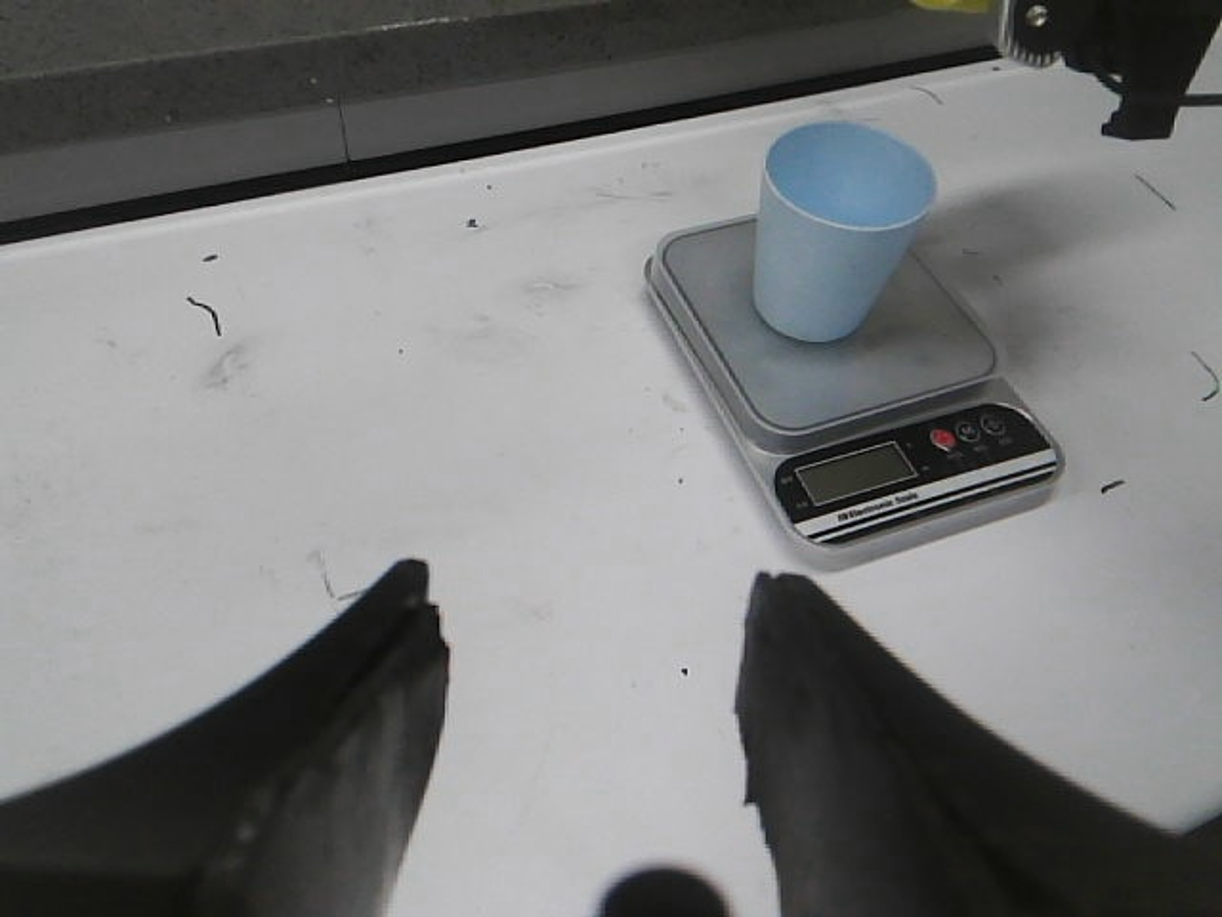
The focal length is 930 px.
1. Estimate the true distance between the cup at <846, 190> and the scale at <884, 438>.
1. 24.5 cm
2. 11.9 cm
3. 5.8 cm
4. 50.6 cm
2
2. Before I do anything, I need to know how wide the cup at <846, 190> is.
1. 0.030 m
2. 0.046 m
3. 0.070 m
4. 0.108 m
3
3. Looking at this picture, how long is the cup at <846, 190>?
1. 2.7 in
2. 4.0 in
2
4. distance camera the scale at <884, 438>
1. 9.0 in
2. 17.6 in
2
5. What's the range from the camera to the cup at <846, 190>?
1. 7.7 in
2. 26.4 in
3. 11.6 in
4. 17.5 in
4
